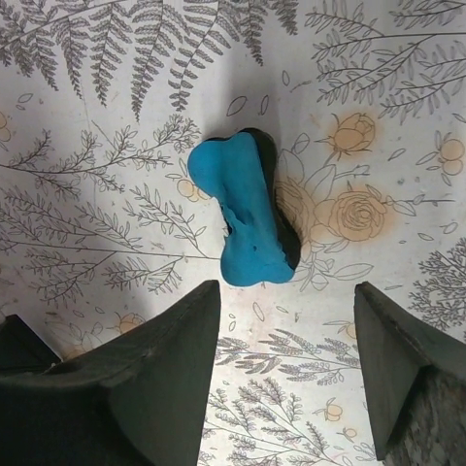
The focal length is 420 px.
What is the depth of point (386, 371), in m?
0.10
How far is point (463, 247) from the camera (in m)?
0.20
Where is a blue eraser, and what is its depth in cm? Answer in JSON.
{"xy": [231, 164], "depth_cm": 18.3}
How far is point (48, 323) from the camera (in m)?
0.27
